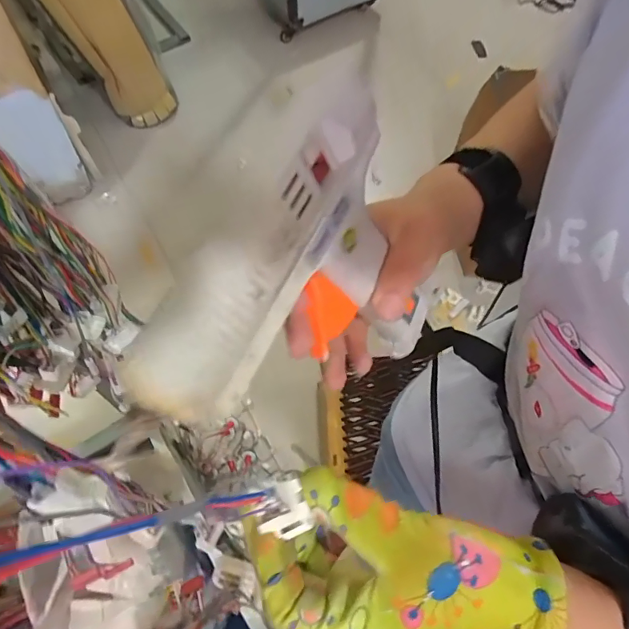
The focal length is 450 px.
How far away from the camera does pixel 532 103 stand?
37.1cm

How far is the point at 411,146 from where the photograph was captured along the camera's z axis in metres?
2.178

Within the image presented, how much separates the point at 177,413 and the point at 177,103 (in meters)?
1.785

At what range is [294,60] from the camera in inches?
75.82

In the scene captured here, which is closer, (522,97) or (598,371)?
(598,371)

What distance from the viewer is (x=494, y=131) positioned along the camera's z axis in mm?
379

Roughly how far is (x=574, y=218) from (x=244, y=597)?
39.2 cm

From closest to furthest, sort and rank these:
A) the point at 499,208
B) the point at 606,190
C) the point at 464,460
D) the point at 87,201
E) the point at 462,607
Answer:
the point at 462,607
the point at 606,190
the point at 499,208
the point at 464,460
the point at 87,201

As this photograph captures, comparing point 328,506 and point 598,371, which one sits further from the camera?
point 598,371

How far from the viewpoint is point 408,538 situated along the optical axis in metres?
0.175

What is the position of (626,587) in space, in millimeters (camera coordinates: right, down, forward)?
(149, 132, 208)

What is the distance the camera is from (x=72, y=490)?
0.595ft

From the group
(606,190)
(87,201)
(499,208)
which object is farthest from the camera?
(87,201)

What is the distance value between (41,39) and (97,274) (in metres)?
1.726

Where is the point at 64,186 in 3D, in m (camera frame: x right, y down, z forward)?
(-0.777, -0.384, 1.414)

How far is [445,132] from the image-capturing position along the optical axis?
7.325 ft

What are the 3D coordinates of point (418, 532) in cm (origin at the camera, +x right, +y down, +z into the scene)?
(4.2, 9.0, 17.7)

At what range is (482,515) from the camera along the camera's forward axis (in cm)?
35.0

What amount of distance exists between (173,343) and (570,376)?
20.6 centimetres

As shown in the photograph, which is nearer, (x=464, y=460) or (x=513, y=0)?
(x=464, y=460)

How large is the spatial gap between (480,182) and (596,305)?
137 mm

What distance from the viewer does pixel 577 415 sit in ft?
0.793

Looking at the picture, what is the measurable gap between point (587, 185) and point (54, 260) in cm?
42.0
